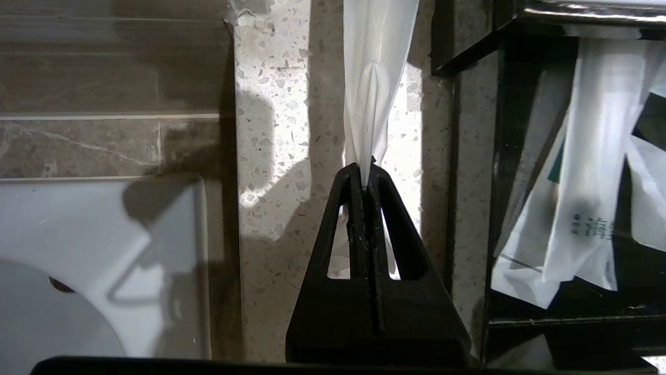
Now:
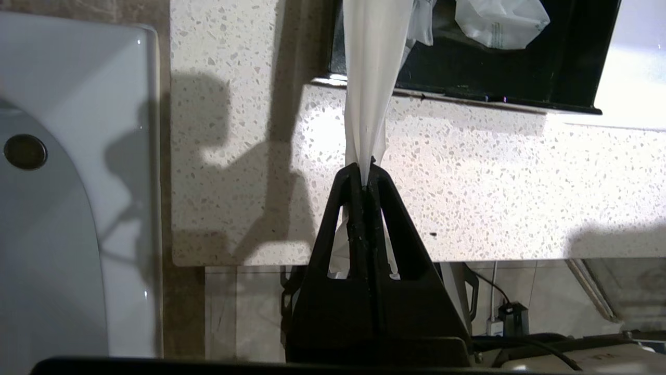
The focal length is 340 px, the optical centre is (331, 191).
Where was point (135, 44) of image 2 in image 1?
[182, 197]
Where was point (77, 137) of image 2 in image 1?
[122, 306]
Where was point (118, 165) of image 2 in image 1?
[167, 332]
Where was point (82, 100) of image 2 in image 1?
[128, 265]
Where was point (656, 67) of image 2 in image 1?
out of view
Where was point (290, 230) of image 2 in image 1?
out of view
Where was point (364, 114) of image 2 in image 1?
moved
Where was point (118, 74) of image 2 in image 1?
[165, 232]
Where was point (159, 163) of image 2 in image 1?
[211, 320]
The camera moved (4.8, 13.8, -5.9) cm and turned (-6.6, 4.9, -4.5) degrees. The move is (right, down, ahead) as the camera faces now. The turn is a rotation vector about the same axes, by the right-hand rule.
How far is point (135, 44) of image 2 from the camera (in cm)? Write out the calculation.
In image 1: (182, 197)
Lens distortion: small
Corrected for the turn = (182, 197) rotated by (6.6, -4.9, 4.5) degrees = (146, 144)
Shift in y = 144 − 44 = 100 px
Pixels from centre = 144 − 191 = -47 px
Depth = (focal length × move down − pixels from centre × move ahead) ÷ shift = (340 × 13.8 − (-47) × (-5.9)) ÷ 100 = (4692 − 277.3) ÷ 100 = 4414.7 ÷ 100 = 44.1 cm
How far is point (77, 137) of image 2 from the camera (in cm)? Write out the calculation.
In image 1: (122, 306)
Lens distortion: small
Corrected for the turn = (122, 306) rotated by (6.6, -4.9, 4.5) degrees = (79, 251)
Shift in y = 251 − 137 = 114 px
Pixels from centre = 251 − 191 = 60 px
Depth = (focal length × move down − pixels from centre × move ahead) ÷ shift = (340 × 13.8 − 60 × (-5.9)) ÷ 114 = (4692 − (-354)) ÷ 114 = 5046 ÷ 114 = 44.3 cm
